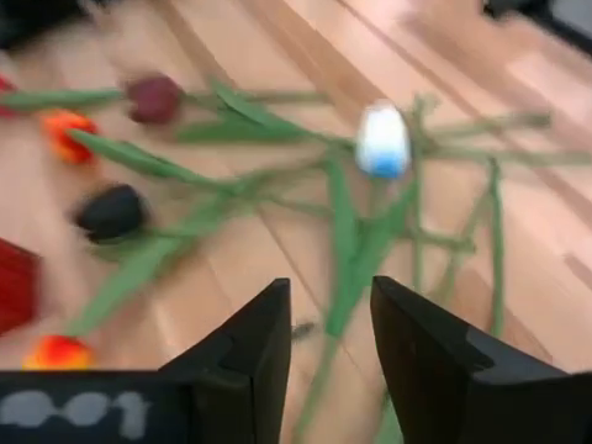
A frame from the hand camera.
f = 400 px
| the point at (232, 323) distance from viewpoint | 7.6 cm. |
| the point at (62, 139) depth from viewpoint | 30.0 cm. |
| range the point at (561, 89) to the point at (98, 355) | 36.5 cm. |
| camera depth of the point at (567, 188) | 25.0 cm. |
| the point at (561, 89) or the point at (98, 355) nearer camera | The point at (98, 355). |
